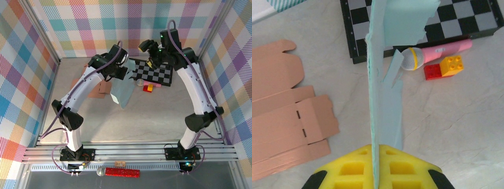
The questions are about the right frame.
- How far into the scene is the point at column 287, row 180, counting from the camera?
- 35.4 centimeters
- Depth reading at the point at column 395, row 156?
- 7.5 centimeters
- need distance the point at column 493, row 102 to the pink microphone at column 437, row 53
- 17.7 centimeters
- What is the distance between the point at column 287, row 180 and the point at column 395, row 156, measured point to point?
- 38.9 centimeters
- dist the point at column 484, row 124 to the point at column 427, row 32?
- 25.0 centimeters
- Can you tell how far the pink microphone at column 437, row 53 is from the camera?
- 34.8 centimeters
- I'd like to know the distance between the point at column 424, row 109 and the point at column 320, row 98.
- 24.5 centimeters
